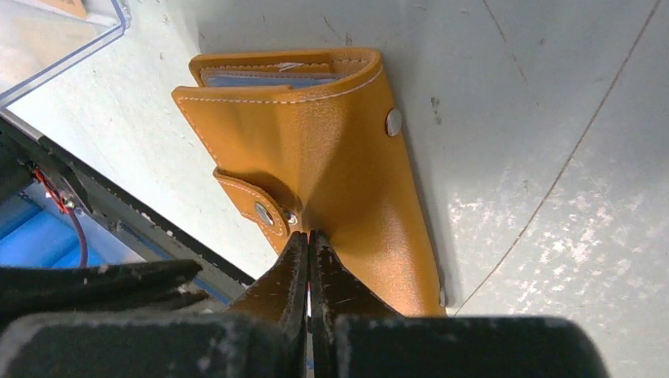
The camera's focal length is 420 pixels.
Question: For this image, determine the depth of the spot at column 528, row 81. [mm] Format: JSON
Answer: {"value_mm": 83}

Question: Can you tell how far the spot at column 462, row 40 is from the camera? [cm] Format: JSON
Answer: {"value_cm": 8.5}

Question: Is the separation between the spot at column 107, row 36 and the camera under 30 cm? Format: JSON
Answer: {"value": true}

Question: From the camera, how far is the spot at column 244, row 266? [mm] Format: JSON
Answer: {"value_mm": 263}

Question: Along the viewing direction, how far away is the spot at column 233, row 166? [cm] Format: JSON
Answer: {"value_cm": 14.2}

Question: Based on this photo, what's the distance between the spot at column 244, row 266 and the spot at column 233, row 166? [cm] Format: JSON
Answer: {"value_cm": 13.6}

